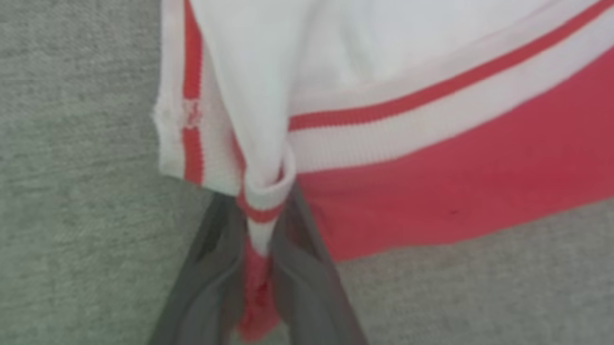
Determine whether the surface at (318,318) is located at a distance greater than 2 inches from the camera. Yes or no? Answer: yes
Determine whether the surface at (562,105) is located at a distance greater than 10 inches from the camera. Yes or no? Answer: no
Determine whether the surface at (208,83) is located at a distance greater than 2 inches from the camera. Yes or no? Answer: yes
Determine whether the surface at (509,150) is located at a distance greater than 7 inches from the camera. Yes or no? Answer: no
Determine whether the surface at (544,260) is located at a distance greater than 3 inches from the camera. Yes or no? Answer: yes
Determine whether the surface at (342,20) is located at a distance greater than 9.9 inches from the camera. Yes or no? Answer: no
